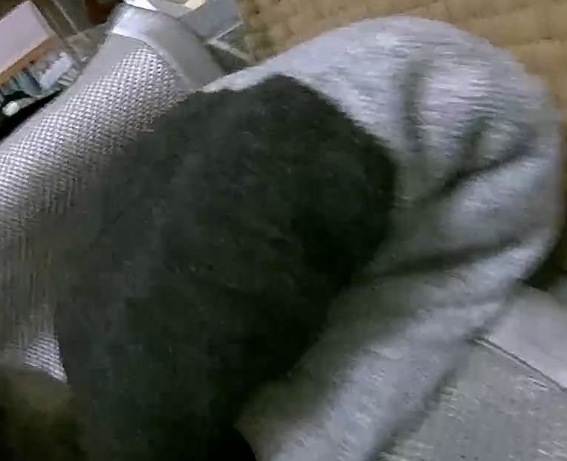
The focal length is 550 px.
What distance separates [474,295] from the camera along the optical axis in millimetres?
177

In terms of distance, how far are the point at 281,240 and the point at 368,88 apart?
0.04 m

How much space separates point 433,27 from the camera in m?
0.13

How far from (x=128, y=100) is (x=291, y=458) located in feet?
0.81

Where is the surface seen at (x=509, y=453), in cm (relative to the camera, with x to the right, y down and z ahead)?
(6.3, 5.8, 13.7)

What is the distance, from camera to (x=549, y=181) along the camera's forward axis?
157 mm

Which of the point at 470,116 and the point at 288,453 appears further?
the point at 288,453

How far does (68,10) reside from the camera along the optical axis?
9.038ft

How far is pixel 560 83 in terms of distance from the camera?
0.17m

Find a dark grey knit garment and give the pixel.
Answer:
(220, 250)

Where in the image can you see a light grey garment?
(458, 175)

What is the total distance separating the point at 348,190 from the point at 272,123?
0.03m

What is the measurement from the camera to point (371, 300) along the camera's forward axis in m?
0.18

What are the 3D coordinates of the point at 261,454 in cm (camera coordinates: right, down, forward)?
(-0.7, 6.9, 16.6)

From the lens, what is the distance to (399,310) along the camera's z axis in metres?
0.18

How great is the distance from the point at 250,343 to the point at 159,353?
0.085 feet

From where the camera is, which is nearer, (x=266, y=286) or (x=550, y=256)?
(x=266, y=286)

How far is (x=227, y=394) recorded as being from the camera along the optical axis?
0.15m

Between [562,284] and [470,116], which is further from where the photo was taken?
[562,284]
